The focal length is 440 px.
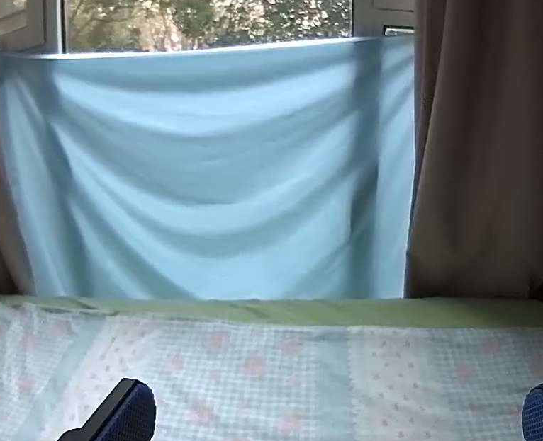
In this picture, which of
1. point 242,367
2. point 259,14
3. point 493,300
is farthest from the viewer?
point 259,14

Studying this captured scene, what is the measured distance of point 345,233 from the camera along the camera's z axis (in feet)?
4.047

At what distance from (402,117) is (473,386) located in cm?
69.2

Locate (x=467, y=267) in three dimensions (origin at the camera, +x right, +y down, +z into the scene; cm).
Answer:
(48.1, 11.0, 99.2)

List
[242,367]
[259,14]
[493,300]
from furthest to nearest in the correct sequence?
[259,14], [493,300], [242,367]

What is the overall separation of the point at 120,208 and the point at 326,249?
0.627 m

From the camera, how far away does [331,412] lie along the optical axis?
75.7 cm

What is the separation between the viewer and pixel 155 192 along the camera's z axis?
123.3cm

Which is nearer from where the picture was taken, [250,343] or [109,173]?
[250,343]

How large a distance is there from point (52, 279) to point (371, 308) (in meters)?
1.057

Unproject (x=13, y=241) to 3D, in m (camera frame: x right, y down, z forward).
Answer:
(-0.813, 0.044, 1.189)

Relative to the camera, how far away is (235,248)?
4.150 feet

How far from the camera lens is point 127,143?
1.197 metres

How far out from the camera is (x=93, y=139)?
1.203m

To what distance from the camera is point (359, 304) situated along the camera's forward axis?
105.9 cm

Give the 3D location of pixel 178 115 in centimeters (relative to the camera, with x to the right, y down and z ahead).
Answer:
(-26.2, -29.0, 116.6)

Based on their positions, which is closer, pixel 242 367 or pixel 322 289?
pixel 242 367

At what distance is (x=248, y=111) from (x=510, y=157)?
66.9 centimetres

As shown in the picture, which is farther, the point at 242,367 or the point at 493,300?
the point at 493,300

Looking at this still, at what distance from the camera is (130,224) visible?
1264mm

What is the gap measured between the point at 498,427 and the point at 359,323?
16.34 inches

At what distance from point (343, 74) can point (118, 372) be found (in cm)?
91.2

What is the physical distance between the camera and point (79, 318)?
1095 mm
